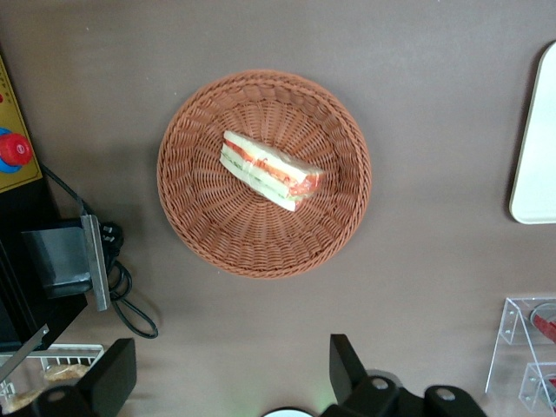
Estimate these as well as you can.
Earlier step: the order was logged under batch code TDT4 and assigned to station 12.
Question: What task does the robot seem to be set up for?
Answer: Moving a sandwich

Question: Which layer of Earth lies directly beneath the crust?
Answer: The mantle

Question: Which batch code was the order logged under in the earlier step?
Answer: The order was logged under batch code TDT4.

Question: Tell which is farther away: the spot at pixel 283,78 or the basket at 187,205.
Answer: the basket at 187,205

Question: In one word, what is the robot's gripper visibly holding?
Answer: Nothing

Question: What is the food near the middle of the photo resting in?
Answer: A round wicker basket

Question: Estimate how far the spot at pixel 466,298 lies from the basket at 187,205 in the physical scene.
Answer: 49.4 cm

